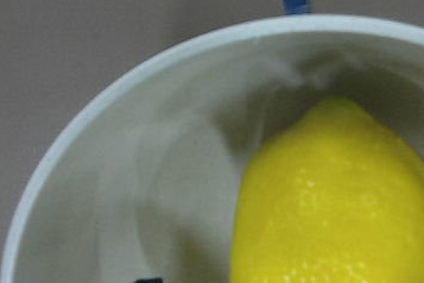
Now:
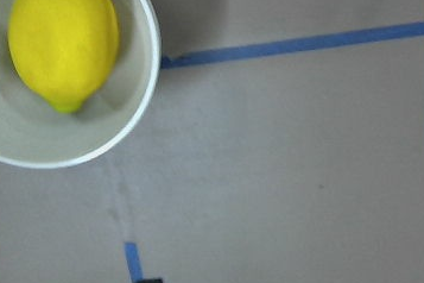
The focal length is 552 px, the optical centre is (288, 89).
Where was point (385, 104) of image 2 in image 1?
out of view
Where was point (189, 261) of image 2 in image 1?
out of view
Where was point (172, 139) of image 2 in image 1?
out of view
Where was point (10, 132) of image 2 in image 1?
out of view
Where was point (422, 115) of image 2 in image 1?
out of view
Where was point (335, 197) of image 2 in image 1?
out of view
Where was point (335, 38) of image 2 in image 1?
out of view
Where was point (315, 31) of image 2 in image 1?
out of view
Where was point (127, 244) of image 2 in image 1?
out of view
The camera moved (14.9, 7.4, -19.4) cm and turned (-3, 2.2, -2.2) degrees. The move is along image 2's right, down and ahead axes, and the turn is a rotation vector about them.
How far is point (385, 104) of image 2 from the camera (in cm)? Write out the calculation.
In image 1: out of view, so can't triangulate
Depth ≈ 39.6 cm
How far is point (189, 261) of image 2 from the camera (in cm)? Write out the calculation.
In image 1: out of view, so can't triangulate
Depth ≈ 43.0 cm
